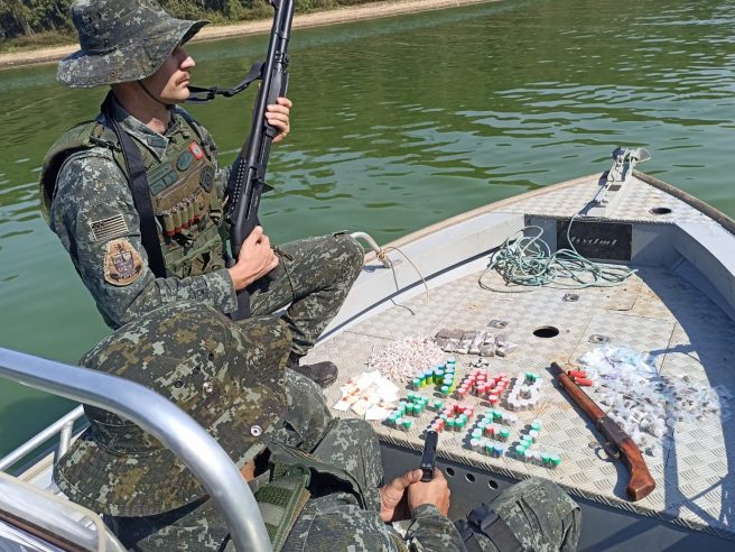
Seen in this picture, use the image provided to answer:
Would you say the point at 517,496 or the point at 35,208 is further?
the point at 35,208

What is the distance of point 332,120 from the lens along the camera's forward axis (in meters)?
12.8

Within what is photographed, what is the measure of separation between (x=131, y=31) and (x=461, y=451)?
2046 mm

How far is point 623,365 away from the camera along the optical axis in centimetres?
297

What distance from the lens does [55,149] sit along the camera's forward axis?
2.55 m

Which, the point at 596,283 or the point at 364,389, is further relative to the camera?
the point at 596,283

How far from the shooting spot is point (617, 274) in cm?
396

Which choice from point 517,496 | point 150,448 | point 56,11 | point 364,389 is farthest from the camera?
point 56,11

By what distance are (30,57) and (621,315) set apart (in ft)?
108

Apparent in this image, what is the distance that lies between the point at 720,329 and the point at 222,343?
260 cm

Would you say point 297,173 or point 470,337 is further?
point 297,173

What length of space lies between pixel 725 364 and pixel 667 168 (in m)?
5.57

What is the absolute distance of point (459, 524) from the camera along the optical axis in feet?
6.72

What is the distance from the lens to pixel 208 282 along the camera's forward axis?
269 centimetres

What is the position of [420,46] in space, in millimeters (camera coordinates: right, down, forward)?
(1696, -7284, 21345)

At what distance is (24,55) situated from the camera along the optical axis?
31.1 meters

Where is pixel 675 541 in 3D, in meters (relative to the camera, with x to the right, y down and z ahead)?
(1.00, 0.86, 2.16)

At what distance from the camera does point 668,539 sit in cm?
216

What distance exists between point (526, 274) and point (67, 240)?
258cm

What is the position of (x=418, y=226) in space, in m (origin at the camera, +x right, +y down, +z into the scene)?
(0.55, -0.54, 7.28)

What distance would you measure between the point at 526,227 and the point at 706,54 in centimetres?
1235

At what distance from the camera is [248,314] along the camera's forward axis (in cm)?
295

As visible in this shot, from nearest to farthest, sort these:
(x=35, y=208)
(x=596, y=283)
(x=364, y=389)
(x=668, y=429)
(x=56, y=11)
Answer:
(x=668, y=429)
(x=364, y=389)
(x=596, y=283)
(x=35, y=208)
(x=56, y=11)
